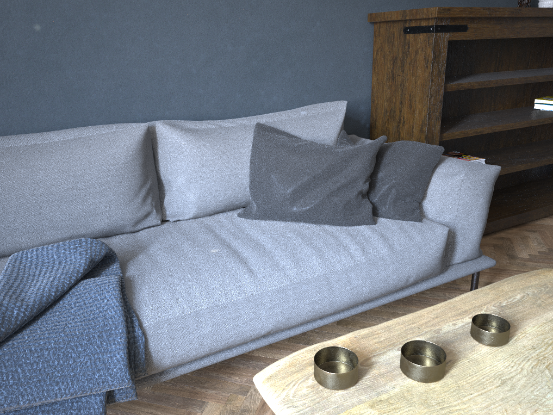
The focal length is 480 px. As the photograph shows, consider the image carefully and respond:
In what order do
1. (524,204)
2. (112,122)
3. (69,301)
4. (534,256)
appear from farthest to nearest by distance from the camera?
(524,204) > (534,256) > (112,122) > (69,301)

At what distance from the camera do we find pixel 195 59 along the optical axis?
6.72 feet

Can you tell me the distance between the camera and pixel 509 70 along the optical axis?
2934 millimetres

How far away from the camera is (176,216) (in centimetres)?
184

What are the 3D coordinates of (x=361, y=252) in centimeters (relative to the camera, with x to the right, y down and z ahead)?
(28, 15, 161)

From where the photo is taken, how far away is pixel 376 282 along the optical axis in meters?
1.56

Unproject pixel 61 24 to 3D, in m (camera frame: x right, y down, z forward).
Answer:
(-0.79, -0.67, 1.78)

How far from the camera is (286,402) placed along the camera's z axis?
0.73m

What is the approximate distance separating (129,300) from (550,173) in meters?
3.21

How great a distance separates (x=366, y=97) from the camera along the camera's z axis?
253 cm

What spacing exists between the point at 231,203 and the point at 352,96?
1.00m

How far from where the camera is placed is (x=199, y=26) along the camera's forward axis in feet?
6.62

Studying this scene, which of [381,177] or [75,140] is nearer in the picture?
[75,140]

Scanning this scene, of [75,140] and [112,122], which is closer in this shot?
[75,140]

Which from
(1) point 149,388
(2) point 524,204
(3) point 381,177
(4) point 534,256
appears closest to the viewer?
(1) point 149,388

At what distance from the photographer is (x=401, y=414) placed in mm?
690

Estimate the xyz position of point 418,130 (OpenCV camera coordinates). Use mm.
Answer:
(666, -360, 2270)

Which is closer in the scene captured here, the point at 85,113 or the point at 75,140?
the point at 75,140

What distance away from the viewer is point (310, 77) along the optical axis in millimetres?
2338

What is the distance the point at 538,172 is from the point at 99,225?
2.99m

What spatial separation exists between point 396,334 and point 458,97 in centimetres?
226

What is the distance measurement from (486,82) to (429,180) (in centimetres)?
84

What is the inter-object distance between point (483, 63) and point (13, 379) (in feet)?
9.11
